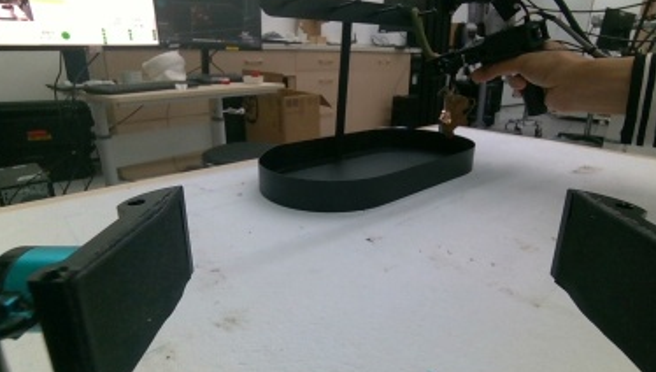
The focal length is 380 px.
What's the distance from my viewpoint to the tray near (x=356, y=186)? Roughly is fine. 33 cm
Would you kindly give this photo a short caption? Workspace seen between two gripper fingers
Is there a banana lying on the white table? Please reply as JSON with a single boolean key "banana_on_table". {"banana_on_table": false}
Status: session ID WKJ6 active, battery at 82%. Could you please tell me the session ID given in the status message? WKJ6
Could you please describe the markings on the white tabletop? Small dark smudges and specks
